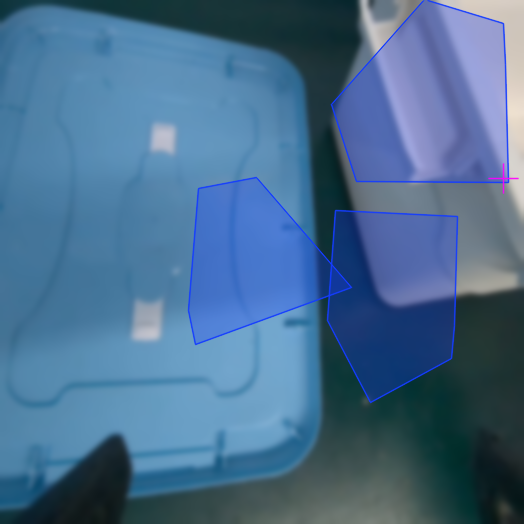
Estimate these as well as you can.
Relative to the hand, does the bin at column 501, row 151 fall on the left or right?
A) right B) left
A
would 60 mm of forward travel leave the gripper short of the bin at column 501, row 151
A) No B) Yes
B
